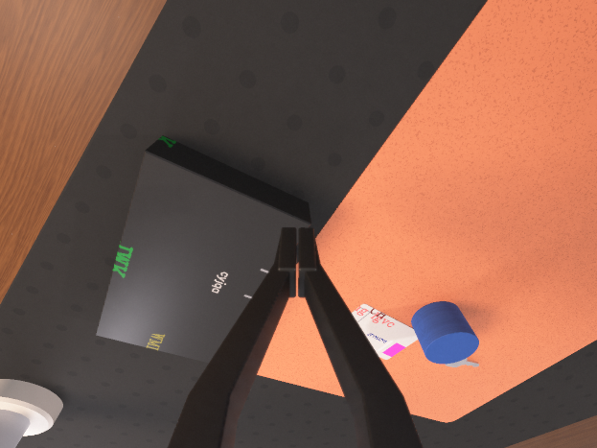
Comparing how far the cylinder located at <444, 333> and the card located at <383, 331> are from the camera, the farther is the card.
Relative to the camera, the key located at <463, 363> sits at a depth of thirty-three centimetres.
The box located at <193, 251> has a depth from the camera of nineteen centimetres.
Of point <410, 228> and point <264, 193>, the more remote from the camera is point <410, 228>.
